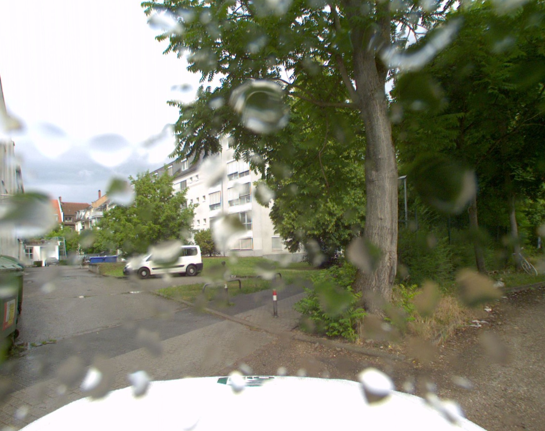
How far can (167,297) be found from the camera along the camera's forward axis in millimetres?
10127

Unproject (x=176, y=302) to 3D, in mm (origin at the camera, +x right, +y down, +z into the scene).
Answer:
(-2703, 2361, 9324)

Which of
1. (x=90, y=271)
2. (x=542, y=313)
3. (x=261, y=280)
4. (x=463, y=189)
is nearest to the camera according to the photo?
(x=542, y=313)

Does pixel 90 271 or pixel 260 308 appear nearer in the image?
pixel 260 308

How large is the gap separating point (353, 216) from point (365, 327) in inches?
644

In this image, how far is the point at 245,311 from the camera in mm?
7610

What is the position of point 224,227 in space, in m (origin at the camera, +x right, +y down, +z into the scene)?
(-6.21, 1.49, 42.86)

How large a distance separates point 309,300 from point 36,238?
8856 centimetres

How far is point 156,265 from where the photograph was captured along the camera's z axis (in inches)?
796

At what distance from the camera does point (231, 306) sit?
826cm

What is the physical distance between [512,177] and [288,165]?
40.3 ft

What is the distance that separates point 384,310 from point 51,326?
6311 millimetres

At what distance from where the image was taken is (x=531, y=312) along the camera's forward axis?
7123mm

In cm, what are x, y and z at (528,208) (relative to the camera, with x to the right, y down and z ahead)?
(1572, -33, 2335)

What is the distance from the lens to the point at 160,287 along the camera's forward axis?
13.5 meters

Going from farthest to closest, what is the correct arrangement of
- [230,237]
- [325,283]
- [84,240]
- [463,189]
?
[84,240]
[230,237]
[463,189]
[325,283]

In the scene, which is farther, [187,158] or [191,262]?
[191,262]

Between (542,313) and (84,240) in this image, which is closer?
(542,313)

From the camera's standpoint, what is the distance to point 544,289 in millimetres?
10314

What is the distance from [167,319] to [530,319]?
266 inches

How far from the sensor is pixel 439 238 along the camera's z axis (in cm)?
1014

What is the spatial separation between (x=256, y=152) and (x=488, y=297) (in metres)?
6.36

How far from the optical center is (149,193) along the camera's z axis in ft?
96.5
